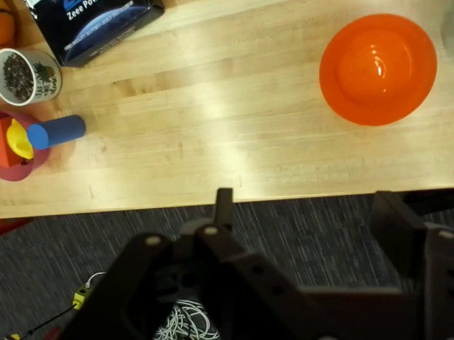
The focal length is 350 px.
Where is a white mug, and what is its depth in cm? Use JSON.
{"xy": [46, 78], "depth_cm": 51.7}
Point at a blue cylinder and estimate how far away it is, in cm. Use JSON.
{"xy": [57, 132], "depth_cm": 51.0}
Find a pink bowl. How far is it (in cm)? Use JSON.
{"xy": [15, 173], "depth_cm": 58.0}
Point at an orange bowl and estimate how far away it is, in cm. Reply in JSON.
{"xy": [378, 71], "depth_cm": 42.2}
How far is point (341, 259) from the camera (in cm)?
165.9
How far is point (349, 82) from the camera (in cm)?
43.3
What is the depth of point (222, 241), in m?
0.114
